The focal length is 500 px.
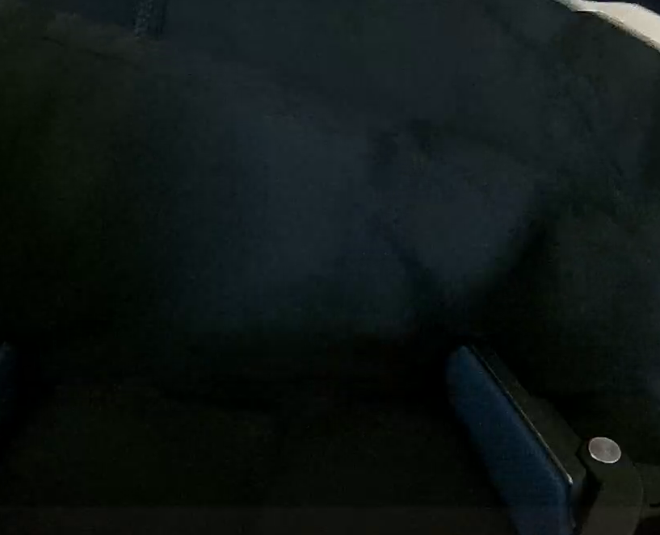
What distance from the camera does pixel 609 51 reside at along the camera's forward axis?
0.17m

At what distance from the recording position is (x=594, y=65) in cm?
16.2

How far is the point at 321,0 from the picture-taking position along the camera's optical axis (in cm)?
15.9

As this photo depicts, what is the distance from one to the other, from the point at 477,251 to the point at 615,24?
15.2cm

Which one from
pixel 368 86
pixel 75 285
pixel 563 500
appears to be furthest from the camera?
pixel 368 86

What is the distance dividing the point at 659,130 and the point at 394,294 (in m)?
0.12

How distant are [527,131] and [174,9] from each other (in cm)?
12.6

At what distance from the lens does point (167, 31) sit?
5.79 inches

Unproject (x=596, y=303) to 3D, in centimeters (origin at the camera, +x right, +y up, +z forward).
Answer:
(6.6, -1.1, 11.0)

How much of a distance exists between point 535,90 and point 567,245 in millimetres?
66

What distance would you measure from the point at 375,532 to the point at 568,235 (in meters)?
0.08

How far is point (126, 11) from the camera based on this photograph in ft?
0.49

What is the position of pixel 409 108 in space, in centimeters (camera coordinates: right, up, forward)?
(2.5, 4.6, 14.2)

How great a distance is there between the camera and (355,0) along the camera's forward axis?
0.16 metres

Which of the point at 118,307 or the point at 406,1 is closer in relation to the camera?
the point at 118,307

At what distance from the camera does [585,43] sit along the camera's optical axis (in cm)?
16.9

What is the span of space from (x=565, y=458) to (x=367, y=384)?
4.8cm

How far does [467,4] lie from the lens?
17.1 cm

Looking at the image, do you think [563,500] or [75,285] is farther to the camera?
[75,285]

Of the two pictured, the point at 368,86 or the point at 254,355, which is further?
the point at 368,86

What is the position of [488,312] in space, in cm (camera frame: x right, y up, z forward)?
(3.8, -1.1, 11.4)

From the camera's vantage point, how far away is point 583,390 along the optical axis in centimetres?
10.5

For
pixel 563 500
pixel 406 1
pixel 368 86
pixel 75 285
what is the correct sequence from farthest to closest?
pixel 406 1 > pixel 368 86 > pixel 75 285 > pixel 563 500
